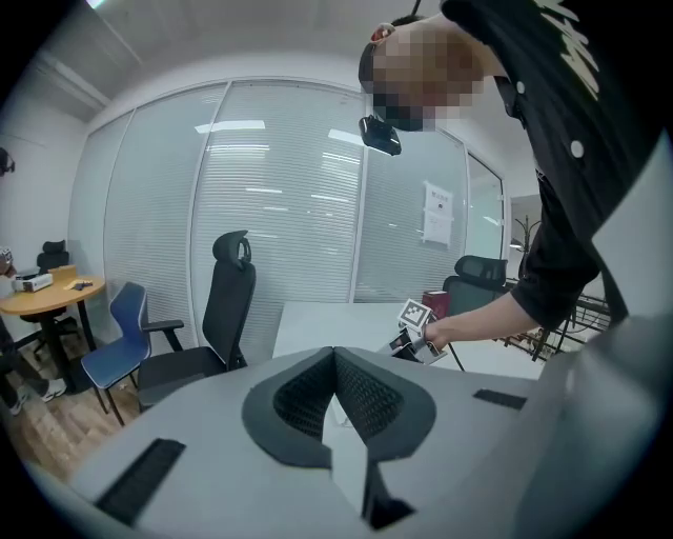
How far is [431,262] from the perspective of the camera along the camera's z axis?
115.4cm

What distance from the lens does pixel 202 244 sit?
2.654 feet

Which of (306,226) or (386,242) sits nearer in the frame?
(306,226)

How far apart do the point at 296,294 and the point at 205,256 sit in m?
0.620

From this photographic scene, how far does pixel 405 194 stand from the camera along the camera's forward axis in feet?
3.371

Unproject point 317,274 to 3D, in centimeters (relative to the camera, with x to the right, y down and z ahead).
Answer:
(-10.5, 3.2, 98.4)

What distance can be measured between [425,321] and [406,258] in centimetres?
83.3

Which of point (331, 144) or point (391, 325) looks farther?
point (331, 144)

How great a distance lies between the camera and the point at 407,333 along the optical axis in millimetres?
363

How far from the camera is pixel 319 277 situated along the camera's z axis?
38.94 inches

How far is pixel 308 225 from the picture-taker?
3.052ft

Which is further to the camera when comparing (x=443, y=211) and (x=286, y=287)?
(x=443, y=211)

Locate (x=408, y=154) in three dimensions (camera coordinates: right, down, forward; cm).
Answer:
(56.9, -87.7, 99.0)

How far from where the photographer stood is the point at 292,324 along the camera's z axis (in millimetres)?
674

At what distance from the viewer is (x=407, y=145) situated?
98.0 centimetres

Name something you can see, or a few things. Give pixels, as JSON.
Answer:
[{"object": "glass wall", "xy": [228, 126]}]

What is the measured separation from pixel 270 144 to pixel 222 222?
0.568 metres

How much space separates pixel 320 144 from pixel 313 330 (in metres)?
1.082
